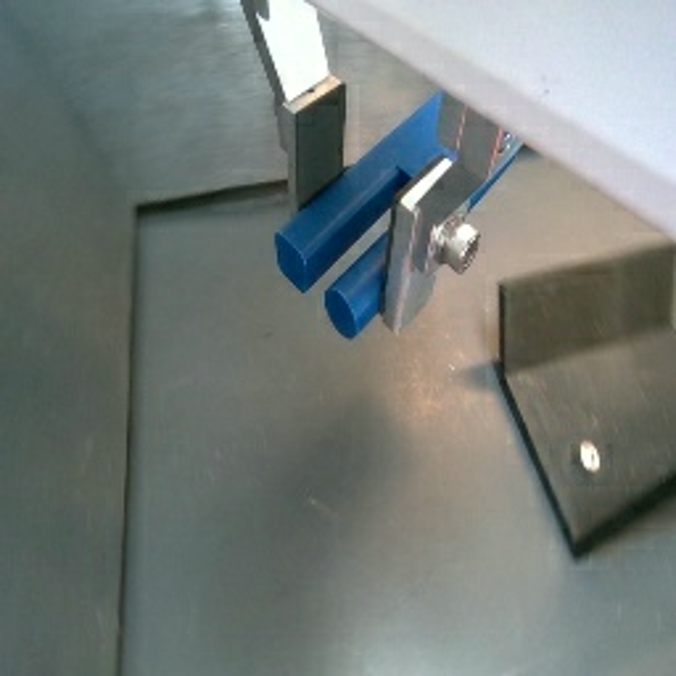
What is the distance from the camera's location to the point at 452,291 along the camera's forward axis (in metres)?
0.269

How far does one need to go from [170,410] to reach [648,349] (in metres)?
0.280

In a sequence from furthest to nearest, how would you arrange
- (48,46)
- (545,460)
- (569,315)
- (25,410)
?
1. (48,46)
2. (569,315)
3. (545,460)
4. (25,410)

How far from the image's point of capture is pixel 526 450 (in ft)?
0.728

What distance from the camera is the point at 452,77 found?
6.8 cm

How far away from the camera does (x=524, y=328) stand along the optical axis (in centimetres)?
23.0

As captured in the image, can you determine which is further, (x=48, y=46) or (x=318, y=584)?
(x=48, y=46)

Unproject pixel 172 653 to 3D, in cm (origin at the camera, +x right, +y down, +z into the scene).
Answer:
(-6.7, 10.0, 17.4)

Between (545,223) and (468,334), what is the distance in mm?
107

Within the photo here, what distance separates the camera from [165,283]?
0.262m

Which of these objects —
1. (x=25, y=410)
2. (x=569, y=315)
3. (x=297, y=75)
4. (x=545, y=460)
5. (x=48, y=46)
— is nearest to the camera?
(x=297, y=75)

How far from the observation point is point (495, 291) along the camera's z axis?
270 millimetres

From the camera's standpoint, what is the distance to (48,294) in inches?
7.98

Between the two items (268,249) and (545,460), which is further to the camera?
(268,249)

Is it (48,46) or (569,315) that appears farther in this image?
(48,46)

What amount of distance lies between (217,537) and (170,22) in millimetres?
243

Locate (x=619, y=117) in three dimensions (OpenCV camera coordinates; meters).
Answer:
(0.038, -0.022, 0.054)

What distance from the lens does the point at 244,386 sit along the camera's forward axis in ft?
0.761

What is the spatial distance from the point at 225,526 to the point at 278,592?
0.114 feet

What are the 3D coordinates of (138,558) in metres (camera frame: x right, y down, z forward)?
(-0.089, 0.076, 0.190)

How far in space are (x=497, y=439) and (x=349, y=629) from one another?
10.8 centimetres

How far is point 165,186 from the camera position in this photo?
11.05 inches

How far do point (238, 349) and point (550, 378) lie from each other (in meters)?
0.179
